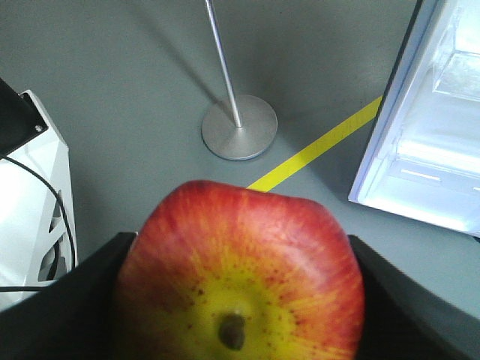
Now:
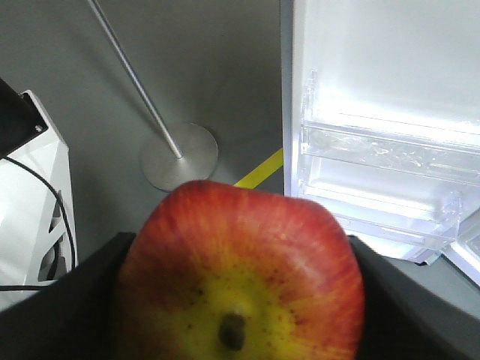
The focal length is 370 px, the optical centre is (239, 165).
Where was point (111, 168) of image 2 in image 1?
[172, 134]
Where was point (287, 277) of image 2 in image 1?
moved
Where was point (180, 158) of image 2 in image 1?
[240, 128]
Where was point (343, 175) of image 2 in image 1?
[442, 130]
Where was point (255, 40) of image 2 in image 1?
[313, 18]
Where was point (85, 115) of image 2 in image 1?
[146, 84]
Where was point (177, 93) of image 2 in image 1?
[235, 66]
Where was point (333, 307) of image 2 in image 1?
moved
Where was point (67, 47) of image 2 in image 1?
[126, 19]
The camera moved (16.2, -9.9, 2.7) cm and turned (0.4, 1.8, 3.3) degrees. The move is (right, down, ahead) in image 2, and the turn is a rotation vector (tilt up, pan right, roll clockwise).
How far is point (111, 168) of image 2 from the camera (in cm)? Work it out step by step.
Same point in image 1: (172, 134)
Lens distortion: small
With the camera's turn undone = (172, 134) rotated by (-0.4, -1.8, -3.3) degrees = (158, 141)
Shift in x = 158 - 111 = 47 px
Pixels from centre = 158 - 239 = -81 px
Depth = (focal length * move right - pixels from centre * move ahead) / shift = (370 * 16.2 - (-81) * 2.7) / 47 = (5994 - (-218.7)) / 47 = 6212.7 / 47 = 132.2 cm
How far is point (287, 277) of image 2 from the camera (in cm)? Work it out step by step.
Same point in image 1: it moved, so can't triangulate
Depth by eye ~ 8.7 cm
